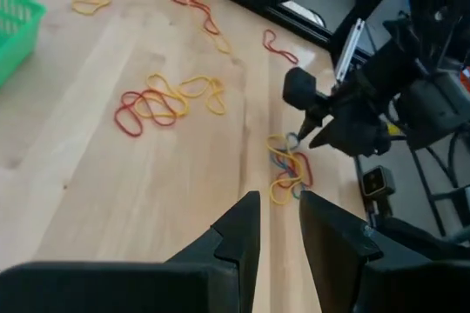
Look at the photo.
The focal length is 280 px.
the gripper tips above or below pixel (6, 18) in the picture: below
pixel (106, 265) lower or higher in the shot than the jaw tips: lower
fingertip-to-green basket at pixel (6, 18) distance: 399 mm
